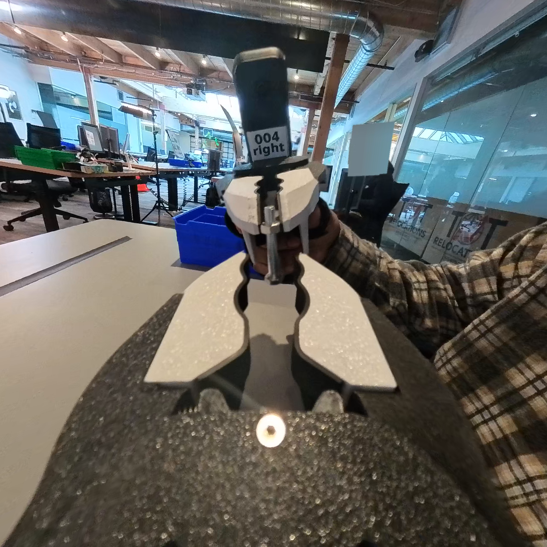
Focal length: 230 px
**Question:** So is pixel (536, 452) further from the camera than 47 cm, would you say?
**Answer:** no

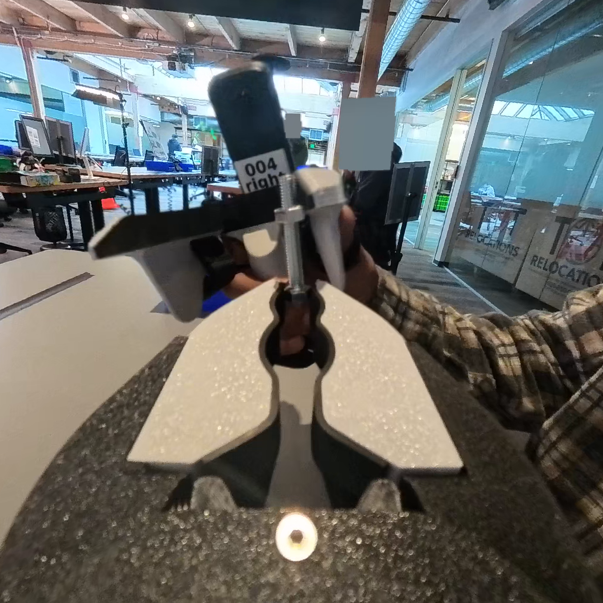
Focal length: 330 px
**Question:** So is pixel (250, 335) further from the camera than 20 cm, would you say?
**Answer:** no

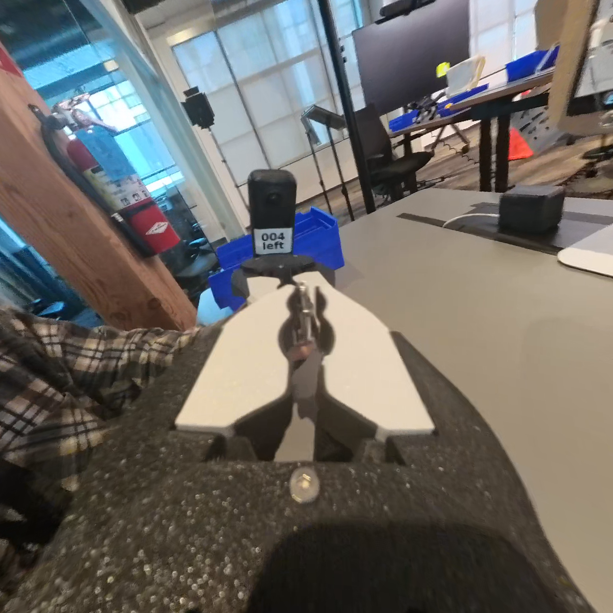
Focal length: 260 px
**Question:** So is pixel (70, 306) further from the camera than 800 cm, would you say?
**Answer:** no

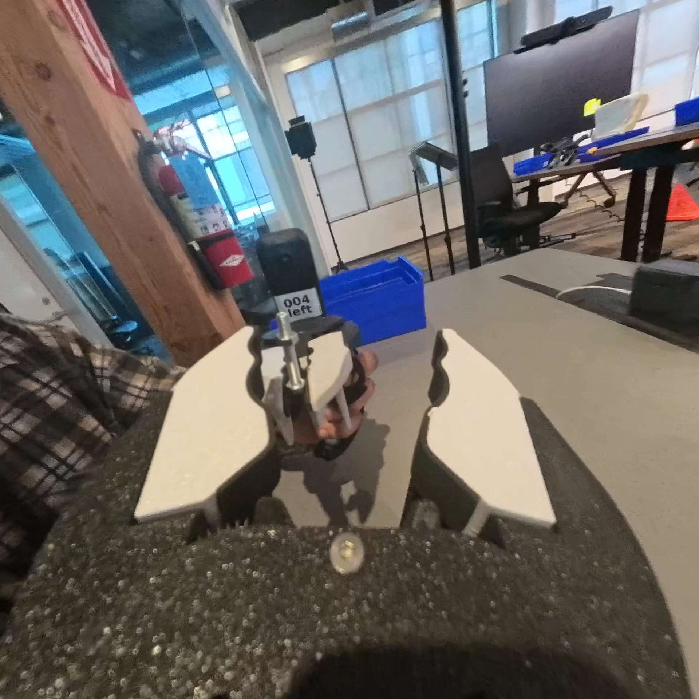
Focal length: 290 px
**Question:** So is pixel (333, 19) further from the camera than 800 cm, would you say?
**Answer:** no

